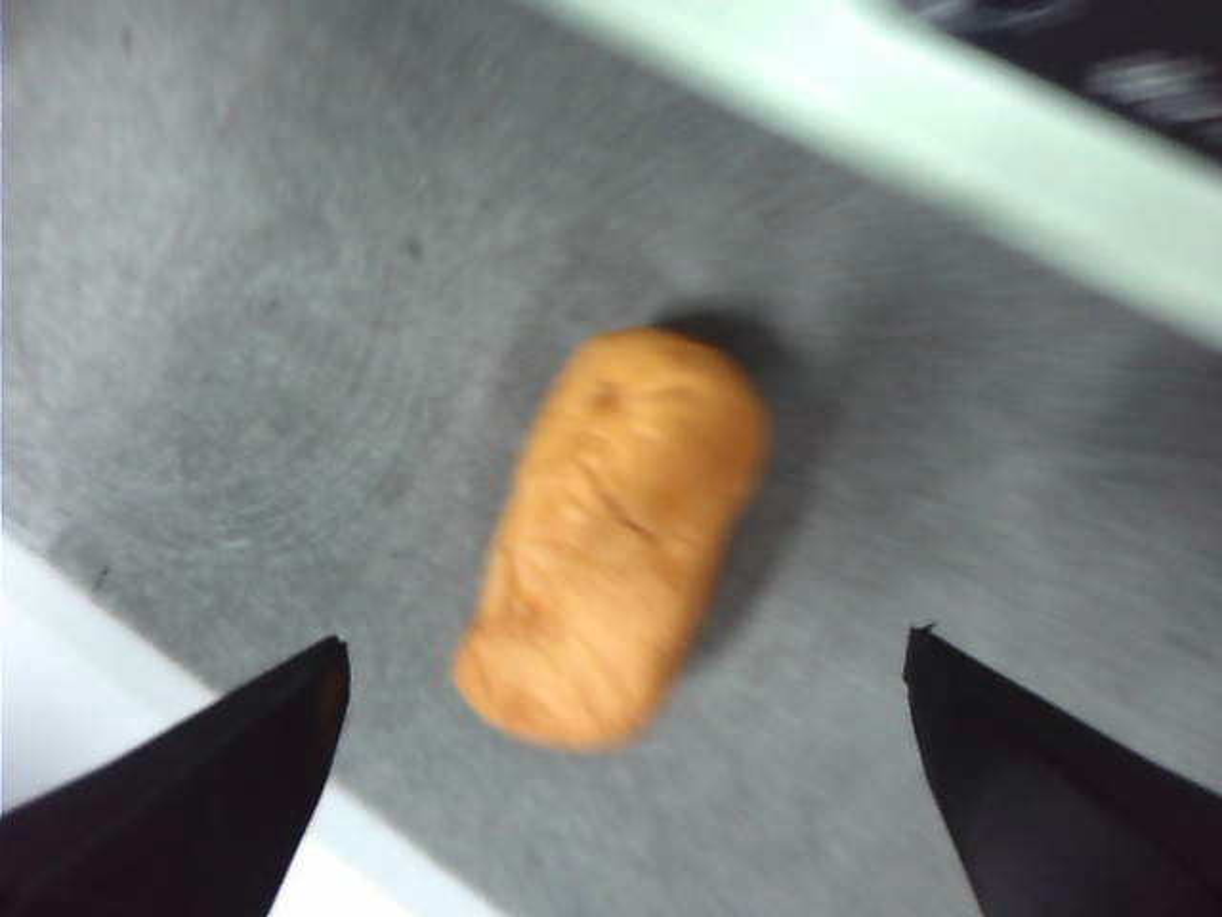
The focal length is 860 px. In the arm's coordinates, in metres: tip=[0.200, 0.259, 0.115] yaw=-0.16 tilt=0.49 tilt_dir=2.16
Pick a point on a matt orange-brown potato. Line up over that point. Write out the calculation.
Matt orange-brown potato: at (642, 449)
Where the gripper would land: (747, 578)
Gap right in the picture ≈ -0.013 m
Gap up in the picture ≈ 0.030 m
Picture right, in the arm's axes = (cos(yaw), sin(yaw)) = (cos(-0.16), sin(-0.16)) = (0.987, -0.159)
Picture up, in the arm's axes = (-sin(yaw), cos(yaw)) = (0.159, 0.987)
Move = gap right × picture right + gap up × picture up = -0.013 × (0.987, -0.159) + 0.030 × (0.159, 0.987) = (-0.008, 0.032) m
New position = tip + move = (0.200, 0.259) + (-0.008, 0.032) = (0.192, 0.291) m
Distance to move = √((-0.008)² + 0.032²) = 0.033 m
Already lined up (within 0.02 m)? 0.033 ≥ 0.02, so no
